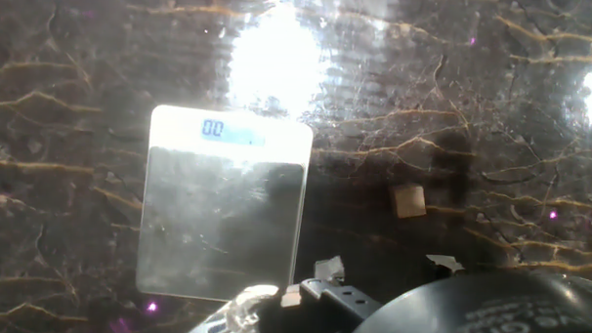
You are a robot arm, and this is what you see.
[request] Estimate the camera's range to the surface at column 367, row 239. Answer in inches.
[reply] 12.2
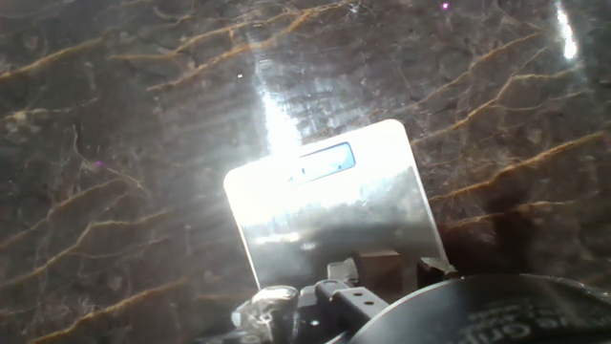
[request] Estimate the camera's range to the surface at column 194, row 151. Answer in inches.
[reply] 9.8
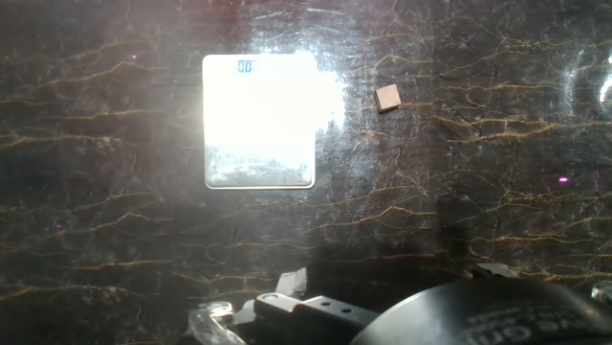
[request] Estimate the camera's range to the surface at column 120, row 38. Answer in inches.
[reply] 16.6
